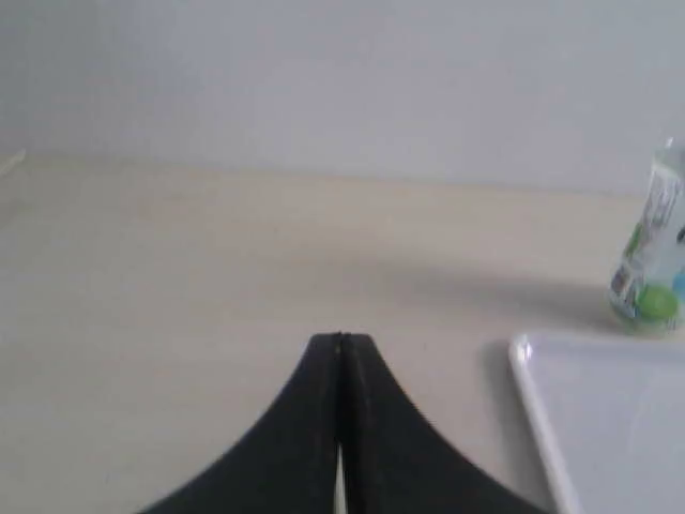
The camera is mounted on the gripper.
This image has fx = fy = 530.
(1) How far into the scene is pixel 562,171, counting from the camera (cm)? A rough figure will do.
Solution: The camera is 69 centimeters from pixel 562,171.
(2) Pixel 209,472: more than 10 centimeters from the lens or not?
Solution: No
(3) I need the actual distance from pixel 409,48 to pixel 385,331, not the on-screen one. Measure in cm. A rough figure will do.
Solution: Looks like 34 centimeters.
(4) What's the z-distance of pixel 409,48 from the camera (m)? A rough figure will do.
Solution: It's 0.60 meters away.
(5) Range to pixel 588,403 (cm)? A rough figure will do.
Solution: Roughly 38 centimeters from the viewpoint.
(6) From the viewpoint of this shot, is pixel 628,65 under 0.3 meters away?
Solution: No
